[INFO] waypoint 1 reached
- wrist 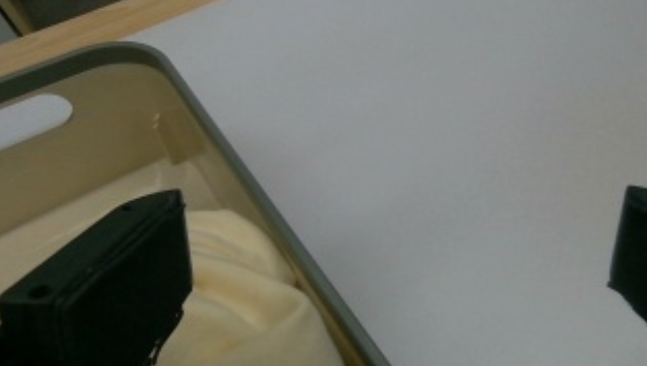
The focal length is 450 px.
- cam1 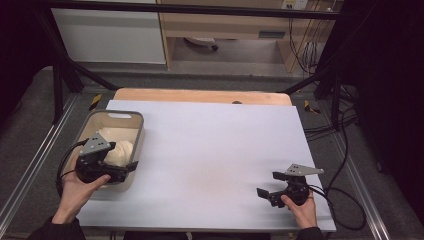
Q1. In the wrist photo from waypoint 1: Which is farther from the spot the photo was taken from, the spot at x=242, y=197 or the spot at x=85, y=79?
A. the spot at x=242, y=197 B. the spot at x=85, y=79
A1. B.

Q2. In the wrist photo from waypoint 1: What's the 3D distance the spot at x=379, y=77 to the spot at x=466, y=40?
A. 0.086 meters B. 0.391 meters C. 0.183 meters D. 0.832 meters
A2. A.

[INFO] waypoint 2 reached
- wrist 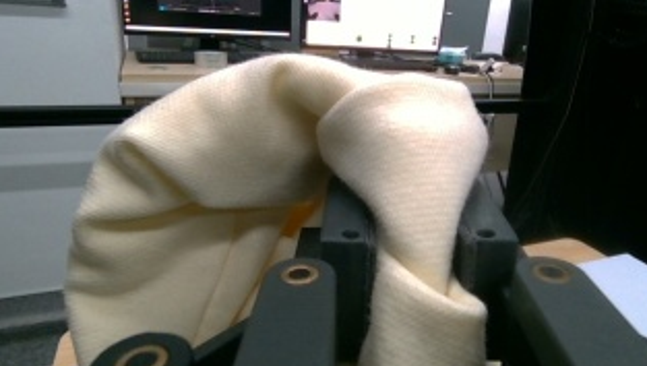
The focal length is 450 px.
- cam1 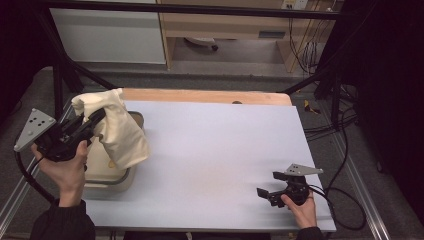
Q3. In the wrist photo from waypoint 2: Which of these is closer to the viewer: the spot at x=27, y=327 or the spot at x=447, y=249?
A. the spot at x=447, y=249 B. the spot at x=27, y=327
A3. A.

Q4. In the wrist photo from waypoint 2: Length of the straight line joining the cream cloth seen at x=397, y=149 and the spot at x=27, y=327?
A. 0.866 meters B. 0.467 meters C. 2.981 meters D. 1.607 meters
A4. D.

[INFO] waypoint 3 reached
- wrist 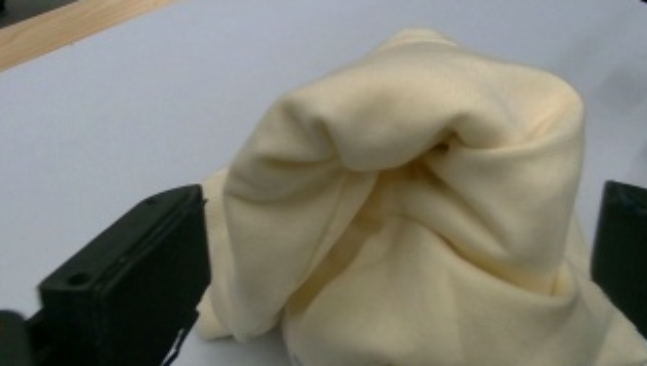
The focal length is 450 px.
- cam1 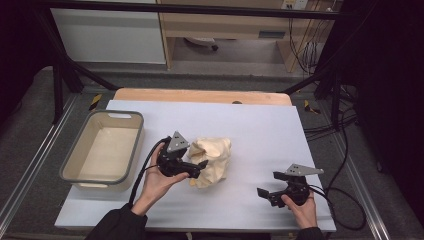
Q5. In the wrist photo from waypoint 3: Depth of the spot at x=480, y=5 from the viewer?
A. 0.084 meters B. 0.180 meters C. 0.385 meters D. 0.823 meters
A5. C.

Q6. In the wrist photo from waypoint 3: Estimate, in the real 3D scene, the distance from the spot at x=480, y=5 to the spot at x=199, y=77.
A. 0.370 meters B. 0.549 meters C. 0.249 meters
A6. C.

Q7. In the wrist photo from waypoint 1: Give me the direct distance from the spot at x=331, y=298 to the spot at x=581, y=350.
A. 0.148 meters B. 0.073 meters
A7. A.

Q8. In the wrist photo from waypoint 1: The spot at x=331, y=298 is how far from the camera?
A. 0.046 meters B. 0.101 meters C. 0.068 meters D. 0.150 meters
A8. D.

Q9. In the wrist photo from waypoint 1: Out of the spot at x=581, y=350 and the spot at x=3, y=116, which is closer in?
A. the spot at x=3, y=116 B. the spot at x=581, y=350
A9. B.

